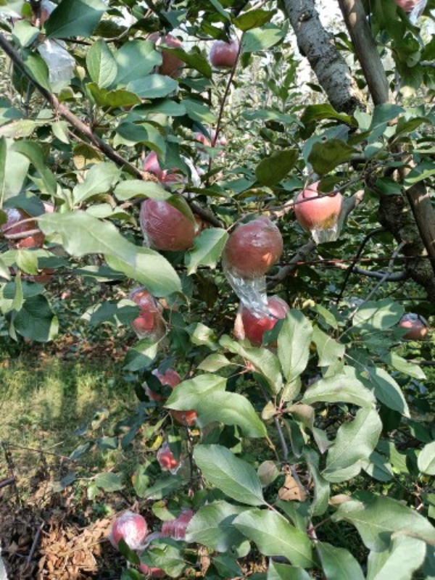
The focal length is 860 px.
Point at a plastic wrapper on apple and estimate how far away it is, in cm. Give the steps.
Location: (319, 213)
Edge pixels: (307, 187), (332, 241)
Size in the image = √((332 − 307)² + (241 − 187)²) = 60 px
Physical size ≈ 9.4 cm
Depth = focal length × physical size ÷ size in the image = 860 × 9.4 ÷ 60 = 134.7 cm
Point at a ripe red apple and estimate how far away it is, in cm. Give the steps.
Location: (253, 248)
Edge pixels: (233, 270), (274, 224)
Size in the image = √((274 − 233)² + (270 − 224)²) = 62 px
Physical size ≈ 9.0 cm
Depth = focal length × physical size ÷ size in the image = 860 × 9.0 ÷ 62 = 124.8 cm
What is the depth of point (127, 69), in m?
1.183
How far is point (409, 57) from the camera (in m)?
1.448
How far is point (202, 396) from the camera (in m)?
1.135
